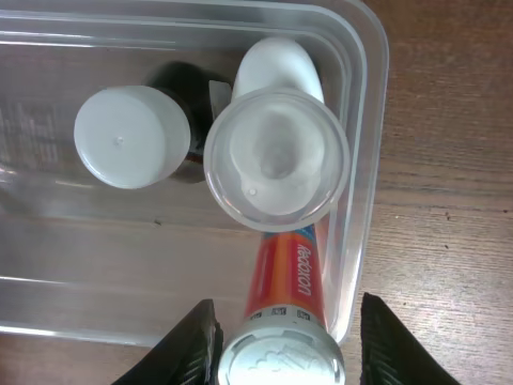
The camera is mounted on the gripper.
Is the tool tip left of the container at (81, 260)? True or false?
false
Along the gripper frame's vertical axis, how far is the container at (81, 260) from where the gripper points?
78 millimeters down.
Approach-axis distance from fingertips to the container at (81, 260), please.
About 133 millimeters.
